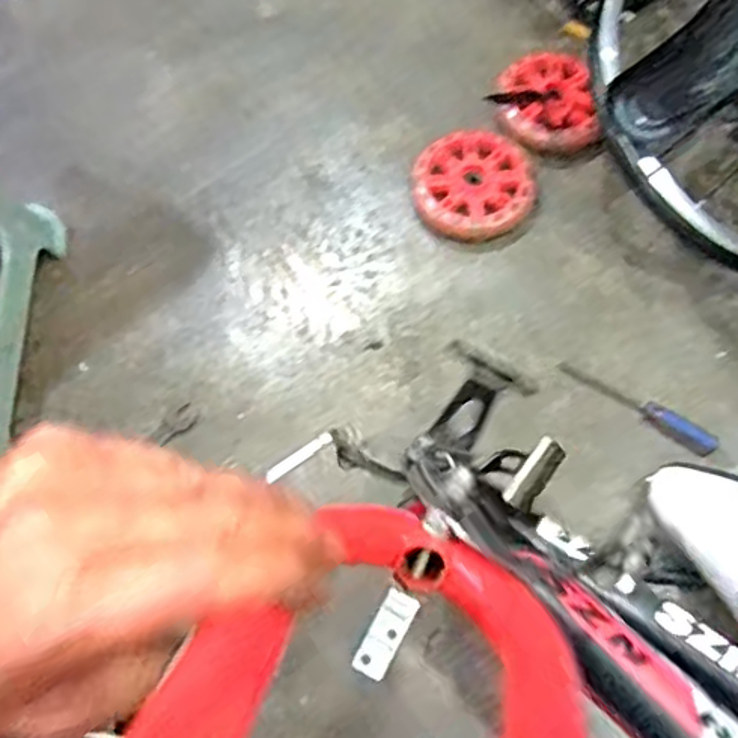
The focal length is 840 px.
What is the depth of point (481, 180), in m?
0.70
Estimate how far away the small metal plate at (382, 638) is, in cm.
37.5
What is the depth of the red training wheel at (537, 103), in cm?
73.9
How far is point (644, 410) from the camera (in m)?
0.62
